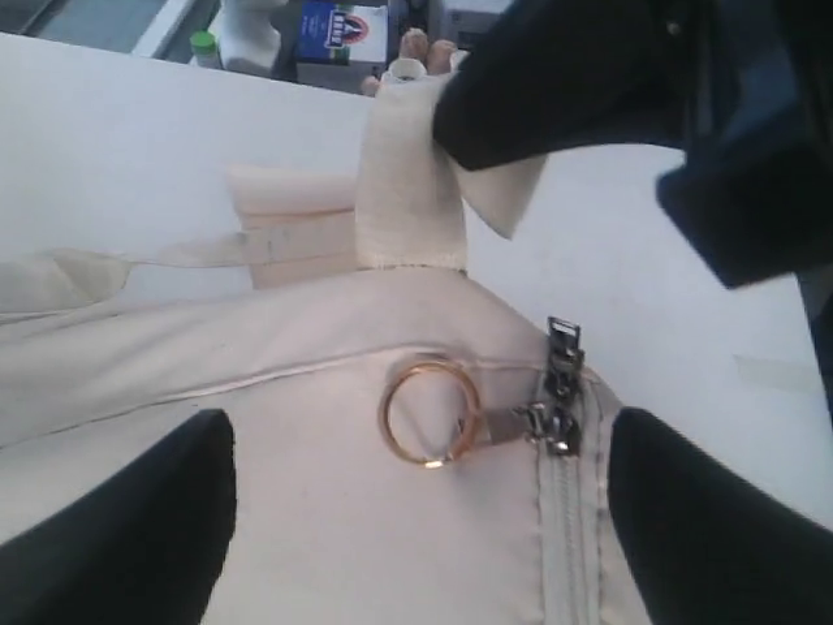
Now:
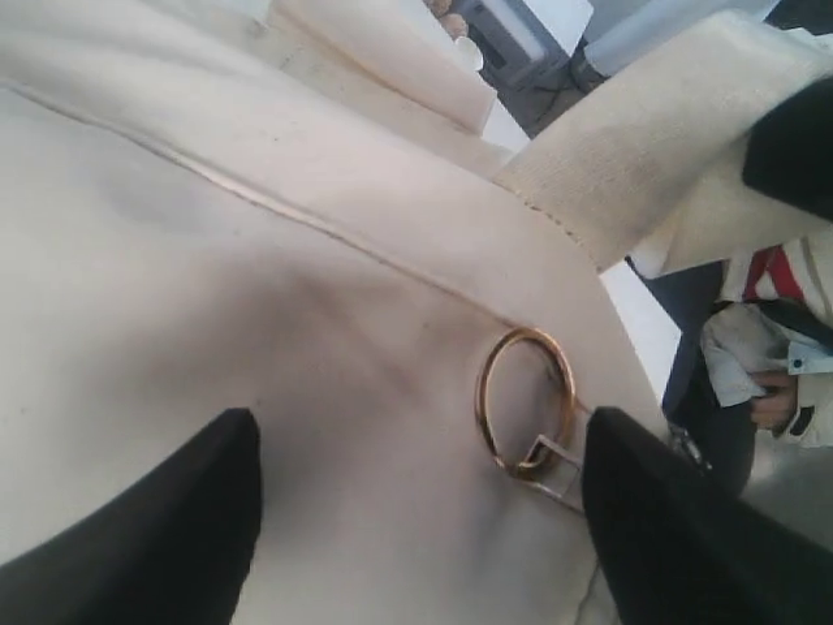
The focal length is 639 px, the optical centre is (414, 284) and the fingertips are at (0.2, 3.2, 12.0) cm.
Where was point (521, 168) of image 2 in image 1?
[363, 252]
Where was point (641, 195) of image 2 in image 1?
[430, 221]
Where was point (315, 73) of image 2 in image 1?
[286, 237]
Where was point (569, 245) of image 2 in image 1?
[428, 273]
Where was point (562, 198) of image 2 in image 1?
[398, 252]
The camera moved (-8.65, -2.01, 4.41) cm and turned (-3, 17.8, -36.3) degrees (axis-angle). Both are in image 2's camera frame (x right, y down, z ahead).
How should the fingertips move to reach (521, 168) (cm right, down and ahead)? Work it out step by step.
In image 1: (363, 252)
Lens distortion: small
Without the rotation = (363, 252) rotated by (3, -17.8, 36.3) degrees = (208, 127)
Disparity in x = 208 - 521 = -313 px
Pixels from centre = 208 - 414 = -206 px
Depth = (focal length * move right - pixels from centre * move ahead) / disparity = (639 * (-8.65) - (-206) * 4.41) / (-313) = (-5527.35 - (-908.46)) / (-313) = -4618.89 / (-313) = 14.8 cm
Right of the camera = (x - centre x) * depth / focal length = (521 - 414) * 14.8 / 639 = 2.5 cm
Down from the camera = (y - centre y) * depth / focal length = (168 - 284) * 14.8 / 639 = -2.7 cm
From the fingertips = (right, down, depth) - fingertips = (2.5, -2.7, 14.8) - (0.2, 3.2, 12.0) = (2.3, -5.9, 2.8) cm
Between the fingers? no
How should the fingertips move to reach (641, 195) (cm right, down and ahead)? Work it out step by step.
In image 1: (430, 221)
Lens distortion: small
Without the rotation = (430, 221) rotated by (3, -17.8, 36.3) degrees = (287, 146)
Disparity in x = 287 - 641 = -354 px
Pixels from centre = 287 - 414 = -127 px
Depth = (focal length * move right - pixels from centre * move ahead) / disparity = (639 * (-8.65) - (-127) * 4.41) / (-354) = (-5527.35 - (-560.07)) / (-354) = -4967.28 / (-354) = 14.0 cm
Right of the camera = (x - centre x) * depth / focal length = (641 - 414) * 14.0 / 639 = 5.0 cm
Down from the camera = (y - centre y) * depth / focal length = (195 - 284) * 14.0 / 639 = -1.9 cm
From the fingertips = (right, down, depth) - fingertips = (5.0, -1.9, 14.0) - (0.2, 3.2, 12.0) = (4.8, -5.1, 2.0) cm
Between the fingers? no
